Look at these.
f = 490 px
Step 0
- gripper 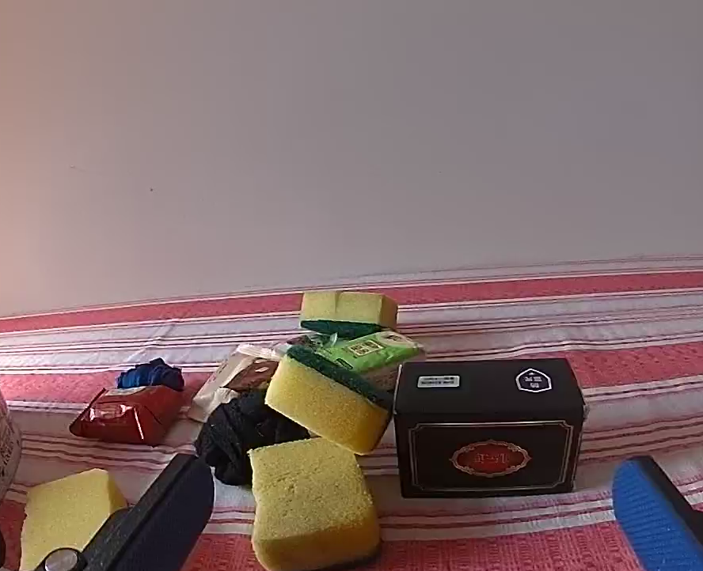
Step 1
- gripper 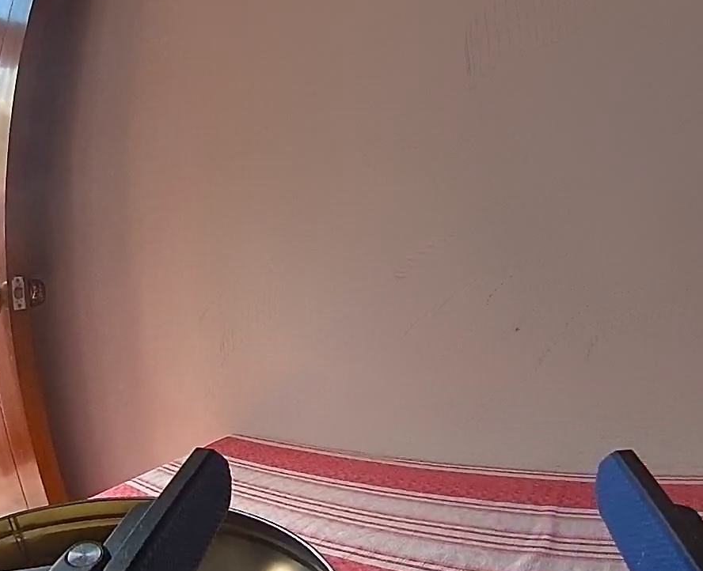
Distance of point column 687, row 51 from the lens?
about 0.302 m
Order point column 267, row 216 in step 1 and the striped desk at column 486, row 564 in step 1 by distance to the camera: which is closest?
the striped desk at column 486, row 564 in step 1
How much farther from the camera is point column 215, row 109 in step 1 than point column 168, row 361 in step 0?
0.201 m
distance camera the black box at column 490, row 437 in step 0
about 0.186 m
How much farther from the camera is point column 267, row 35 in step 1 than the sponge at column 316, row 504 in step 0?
0.352 m
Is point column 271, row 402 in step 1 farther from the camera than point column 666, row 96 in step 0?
yes
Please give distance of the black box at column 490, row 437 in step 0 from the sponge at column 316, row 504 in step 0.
about 0.076 m
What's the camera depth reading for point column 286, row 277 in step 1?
about 0.533 m
